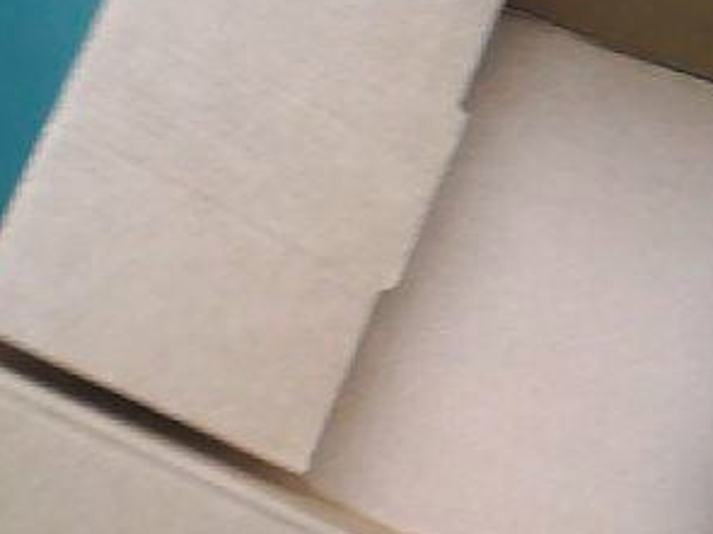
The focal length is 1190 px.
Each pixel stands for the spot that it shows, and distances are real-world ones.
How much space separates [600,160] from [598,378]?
7.3 cm

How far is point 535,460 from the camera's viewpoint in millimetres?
375

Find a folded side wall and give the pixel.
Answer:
(235,172)

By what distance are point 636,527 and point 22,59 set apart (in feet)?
0.889

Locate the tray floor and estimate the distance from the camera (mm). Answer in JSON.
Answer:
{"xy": [600, 341], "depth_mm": 384}

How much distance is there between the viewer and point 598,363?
382 millimetres

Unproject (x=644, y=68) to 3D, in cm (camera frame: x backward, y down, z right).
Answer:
(-41.1, -6.6, 9.5)

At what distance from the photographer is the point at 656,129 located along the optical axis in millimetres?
403

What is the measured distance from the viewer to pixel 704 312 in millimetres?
383

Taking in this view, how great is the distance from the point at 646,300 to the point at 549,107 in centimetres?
7.3

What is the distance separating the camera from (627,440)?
1.227 ft

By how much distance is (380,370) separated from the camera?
389 millimetres

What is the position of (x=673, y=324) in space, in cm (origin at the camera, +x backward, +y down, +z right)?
(-38.3, 1.9, 9.9)

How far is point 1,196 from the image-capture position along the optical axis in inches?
16.72

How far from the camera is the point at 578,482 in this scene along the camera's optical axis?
372 millimetres

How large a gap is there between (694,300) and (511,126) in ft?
0.272
